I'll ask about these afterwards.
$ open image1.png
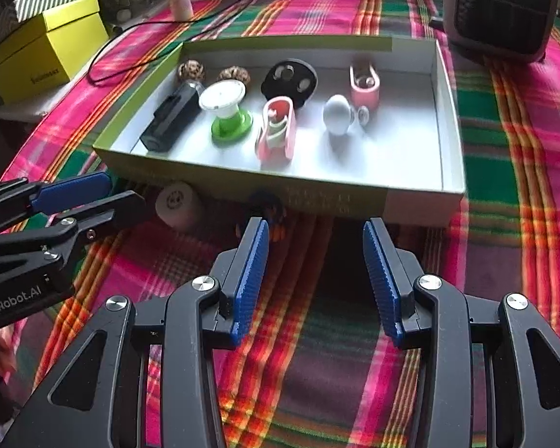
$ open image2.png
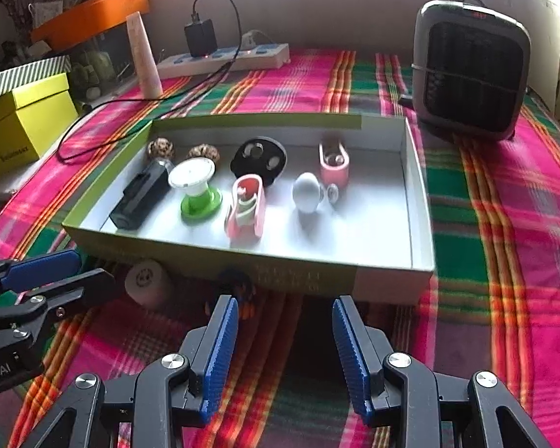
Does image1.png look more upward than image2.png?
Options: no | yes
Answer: no
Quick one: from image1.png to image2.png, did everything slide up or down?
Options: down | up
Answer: down
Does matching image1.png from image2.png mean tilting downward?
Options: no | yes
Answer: yes
